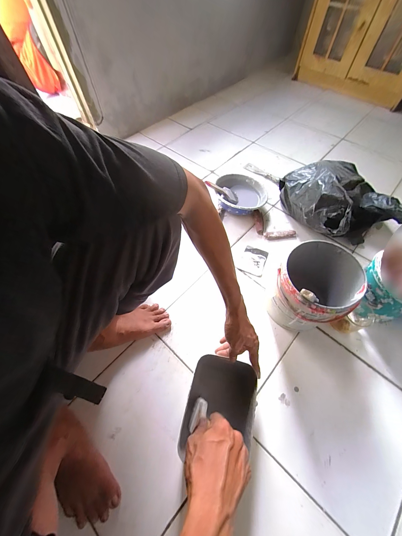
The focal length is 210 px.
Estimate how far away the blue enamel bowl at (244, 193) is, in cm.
79.9
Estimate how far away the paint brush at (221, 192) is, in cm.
77.0
